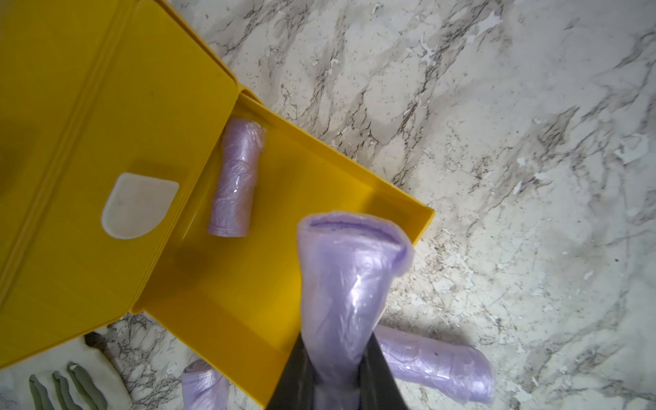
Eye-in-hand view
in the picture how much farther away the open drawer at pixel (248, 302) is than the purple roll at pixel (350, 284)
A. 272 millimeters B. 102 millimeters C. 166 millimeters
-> C.
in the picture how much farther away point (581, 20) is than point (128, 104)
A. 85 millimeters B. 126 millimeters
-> A.
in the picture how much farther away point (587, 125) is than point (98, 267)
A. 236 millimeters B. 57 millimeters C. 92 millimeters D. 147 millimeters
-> B.
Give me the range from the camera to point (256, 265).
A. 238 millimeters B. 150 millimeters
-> A.
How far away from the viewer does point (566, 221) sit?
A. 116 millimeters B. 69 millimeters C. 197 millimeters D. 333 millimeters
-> C.
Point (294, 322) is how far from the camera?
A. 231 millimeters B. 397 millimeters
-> A.
